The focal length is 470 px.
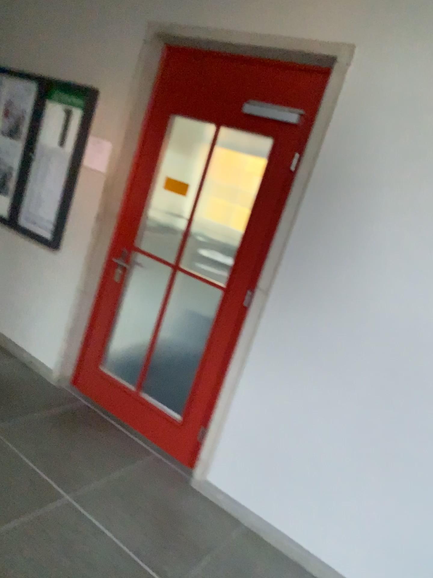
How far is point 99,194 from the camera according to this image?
3.16 m

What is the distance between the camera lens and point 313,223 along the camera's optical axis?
2383mm

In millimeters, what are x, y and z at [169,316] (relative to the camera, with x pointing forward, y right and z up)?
(2941, -291, -208)

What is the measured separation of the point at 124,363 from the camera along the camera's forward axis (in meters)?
3.25

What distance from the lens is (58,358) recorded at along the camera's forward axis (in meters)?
3.35

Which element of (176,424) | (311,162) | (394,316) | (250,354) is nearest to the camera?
(394,316)

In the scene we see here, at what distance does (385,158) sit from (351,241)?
411 mm

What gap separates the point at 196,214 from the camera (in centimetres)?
281

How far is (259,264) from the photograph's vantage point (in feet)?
8.54

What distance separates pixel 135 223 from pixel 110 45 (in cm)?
119

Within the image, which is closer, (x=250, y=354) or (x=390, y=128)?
(x=390, y=128)

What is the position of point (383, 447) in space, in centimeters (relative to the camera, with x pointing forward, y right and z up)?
(219, 78, -76)

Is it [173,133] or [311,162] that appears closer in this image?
[311,162]

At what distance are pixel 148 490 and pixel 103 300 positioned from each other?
1.26 metres

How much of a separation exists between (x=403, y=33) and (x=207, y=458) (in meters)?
2.38

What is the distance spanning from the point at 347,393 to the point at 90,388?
5.93 ft

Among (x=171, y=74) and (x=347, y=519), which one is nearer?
(x=347, y=519)

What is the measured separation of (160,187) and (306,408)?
5.23ft

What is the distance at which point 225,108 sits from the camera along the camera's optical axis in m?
2.74

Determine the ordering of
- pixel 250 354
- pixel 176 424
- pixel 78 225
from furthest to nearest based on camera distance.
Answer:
pixel 78 225, pixel 176 424, pixel 250 354

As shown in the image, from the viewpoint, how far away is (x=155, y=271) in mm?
3074

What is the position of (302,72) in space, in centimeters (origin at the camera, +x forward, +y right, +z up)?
(248, 45, 110)

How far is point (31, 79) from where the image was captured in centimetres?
354
